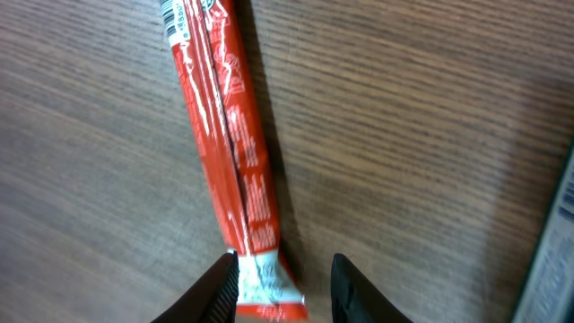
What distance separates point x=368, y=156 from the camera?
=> The estimated depth of point x=368, y=156 from the camera is 10.6 cm.
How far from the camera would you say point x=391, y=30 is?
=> Measured from the camera, point x=391, y=30 is 9.7 cm away.
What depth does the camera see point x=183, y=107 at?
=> Seen from the camera, point x=183, y=107 lies at a depth of 12.3 cm.
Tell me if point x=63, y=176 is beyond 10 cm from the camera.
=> yes
